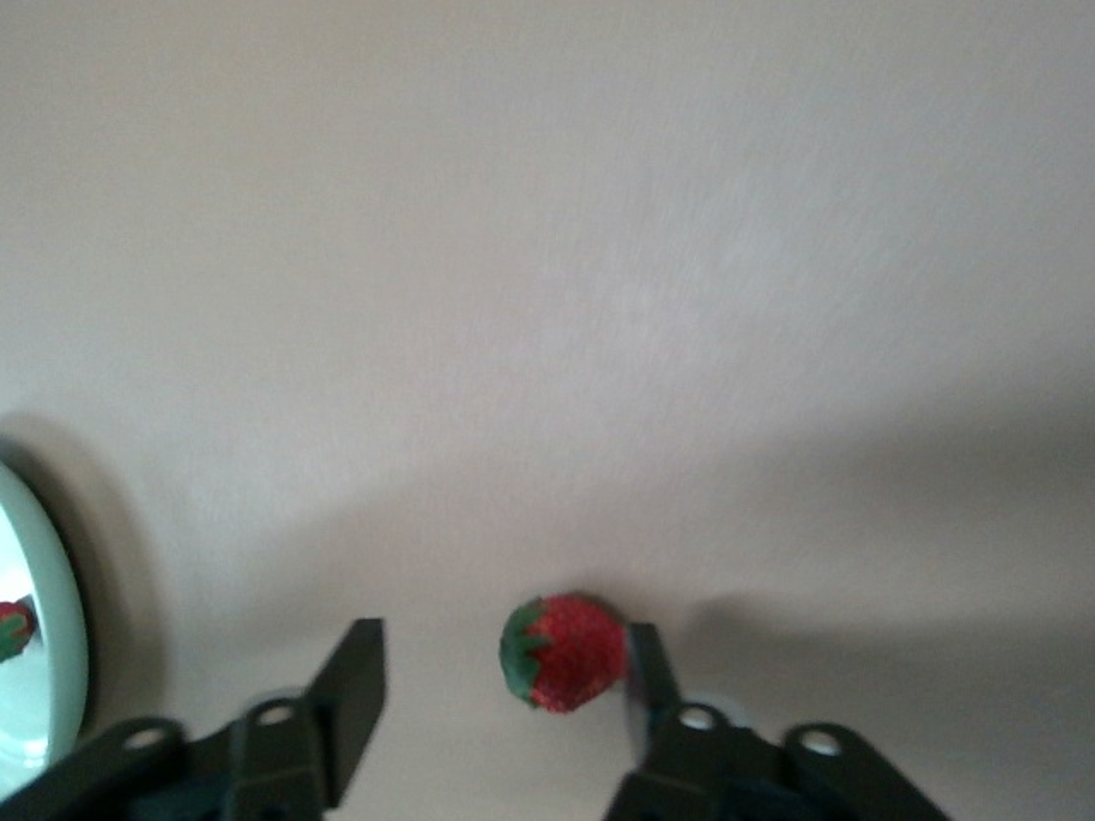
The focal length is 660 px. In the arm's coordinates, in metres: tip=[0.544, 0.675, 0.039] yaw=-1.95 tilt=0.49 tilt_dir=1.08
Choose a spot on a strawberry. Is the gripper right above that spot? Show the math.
Strawberry: pixel (565, 645)
Spot straight below the gripper: (561, 614)
Gap right in the picture ≈ 0.003 m
Gap up in the picture ≈ -0.007 m
Picture right, in the arm's axes = (cos(yaw), sin(yaw)) = (cos(-1.95), sin(-1.95)) = (-0.370, -0.929)
Picture up, in the arm's axes = (-sin(yaw), cos(yaw)) = (0.929, -0.370)
Move = gap right * picture right + gap up * picture up = 0.003 * (-0.370, -0.929) + (-0.007) * (0.929, -0.370) = (-0.008, 0.000) m
Target = tip + move = (0.544, 0.675) + (-0.008, 0.000) = (0.536, 0.675) m
Length of the move = sqrt((-0.008)^2 + 0.000^2) = 0.008 m
Lined up (within 0.02 m)? 0.008 < 0.02, so yes
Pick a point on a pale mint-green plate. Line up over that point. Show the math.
Pale mint-green plate: pixel (43, 736)
Spot straight below the gripper: (561, 614)
Gap right in the picture ≈ -0.309 m
Gap up in the picture ≈ -0.120 m
Picture right, in the arm's axes = (cos(yaw), sin(yaw)) = (cos(-1.95), sin(-1.95)) = (-0.370, -0.929)
Picture up, in the arm's axes = (-sin(yaw), cos(yaw)) = (0.929, -0.370)
Move = gap right * picture right + gap up * picture up = -0.309 * (-0.370, -0.929) + (-0.120) * (0.929, -0.370) = (0.003, 0.331) m
Target = tip + move = (0.544, 0.675) + (0.003, 0.331) = (0.547, 1.006) m
Length of the move = sqrt(0.003^2 + 0.331^2) = 0.331 m
Lined up before the move (within 0.02 m)? 0.331 >= 0.02, so no
